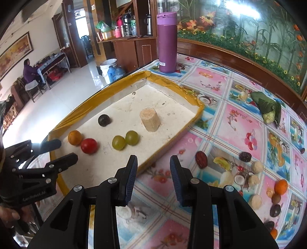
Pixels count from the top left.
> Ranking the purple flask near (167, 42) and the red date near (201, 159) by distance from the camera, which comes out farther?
purple flask
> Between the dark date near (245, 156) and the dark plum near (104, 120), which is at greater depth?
dark plum
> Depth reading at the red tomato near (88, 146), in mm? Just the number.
188
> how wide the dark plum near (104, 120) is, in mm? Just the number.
27
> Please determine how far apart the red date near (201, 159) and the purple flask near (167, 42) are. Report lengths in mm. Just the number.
339
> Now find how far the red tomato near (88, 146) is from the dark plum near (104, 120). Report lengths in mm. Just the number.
66
